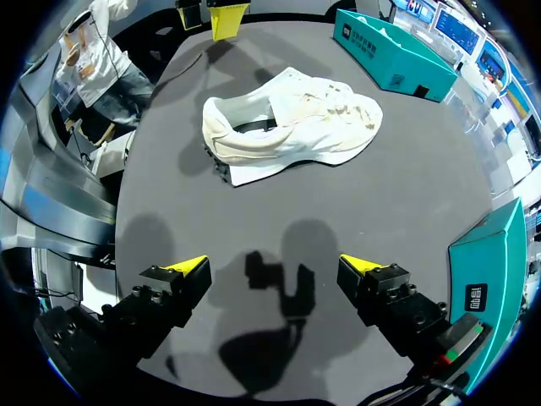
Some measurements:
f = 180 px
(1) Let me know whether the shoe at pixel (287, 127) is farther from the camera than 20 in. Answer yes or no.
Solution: no
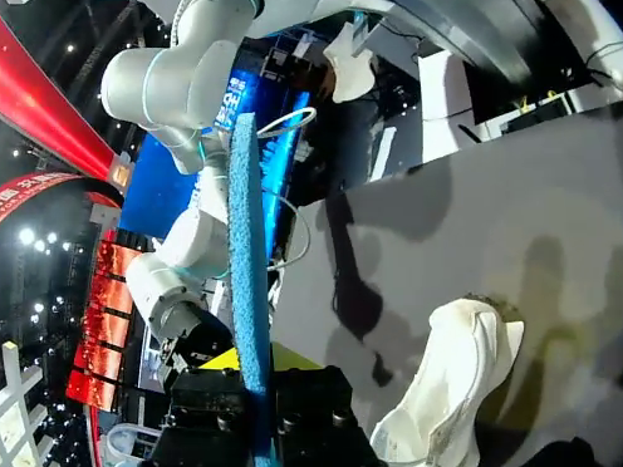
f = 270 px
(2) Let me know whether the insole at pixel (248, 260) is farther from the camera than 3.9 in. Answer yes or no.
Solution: no
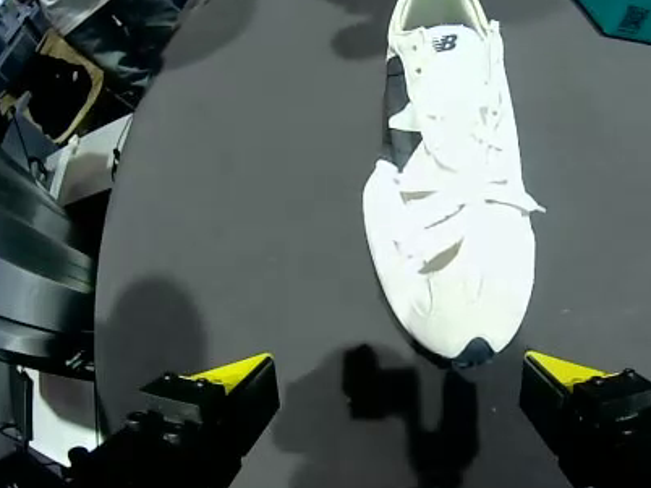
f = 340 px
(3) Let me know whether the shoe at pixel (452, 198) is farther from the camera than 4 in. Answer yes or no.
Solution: yes
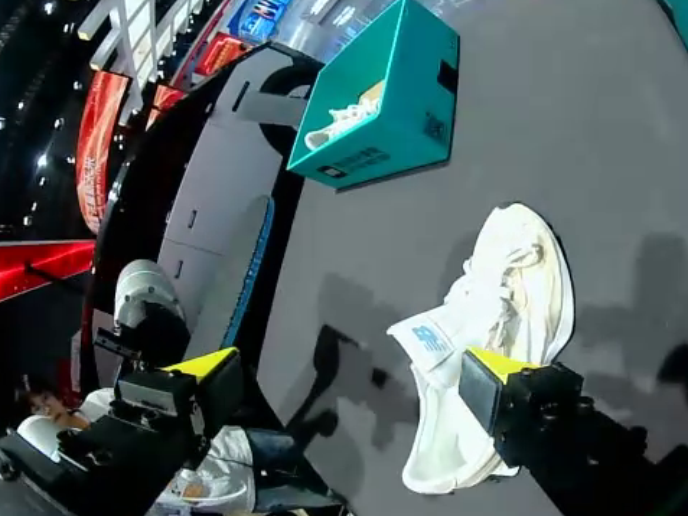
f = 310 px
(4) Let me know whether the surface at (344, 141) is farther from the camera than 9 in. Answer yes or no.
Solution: yes
